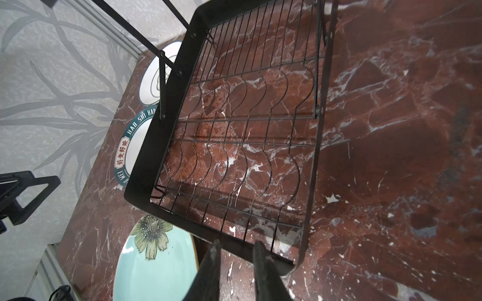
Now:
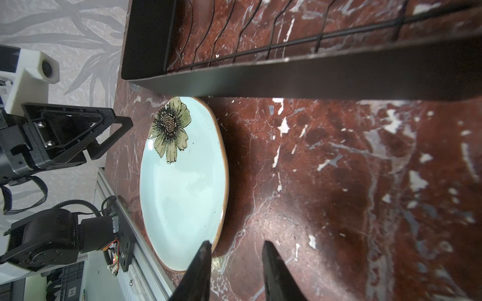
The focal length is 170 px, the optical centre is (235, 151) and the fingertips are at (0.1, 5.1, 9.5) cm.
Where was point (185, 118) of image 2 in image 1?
[167, 225]
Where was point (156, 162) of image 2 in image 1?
[134, 257]
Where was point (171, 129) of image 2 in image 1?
[154, 230]
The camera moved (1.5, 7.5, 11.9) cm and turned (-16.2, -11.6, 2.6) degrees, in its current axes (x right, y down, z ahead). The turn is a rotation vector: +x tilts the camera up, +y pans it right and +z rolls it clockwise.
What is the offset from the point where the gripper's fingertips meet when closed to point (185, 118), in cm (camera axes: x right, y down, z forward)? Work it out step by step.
Match in image 1: (167, 225)
Lens distortion: small, but non-square pixels can throw off triangulation
Estimated depth ~ 22.4 cm
Right of the camera ~ -6.6 cm
Down from the camera ~ -4.1 cm
From the fingertips = (right, down, depth) - fingertips = (-6.6, -4.1, 22.4) - (0.1, 5.1, 9.5) = (-6.7, -9.2, 12.9) cm
Is that point where the fingertips would close? no
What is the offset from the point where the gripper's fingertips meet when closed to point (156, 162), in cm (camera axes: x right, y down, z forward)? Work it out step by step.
Match in image 1: (134, 257)
Lens distortion: small, but non-square pixels can throw off triangulation
Estimated depth ~ 26.9 cm
Right of the camera = (x - centre x) * depth / focal length = (156 - 235) * 26.9 / 170 = -12.5 cm
Down from the camera = (y - centre y) * depth / focal length = (162 - 151) * 26.9 / 170 = 1.7 cm
From the fingertips = (right, down, depth) - fingertips = (-12.5, 1.7, 26.9) - (0.1, 5.1, 9.5) = (-12.6, -3.4, 17.4) cm
Is that point where the fingertips would close? no
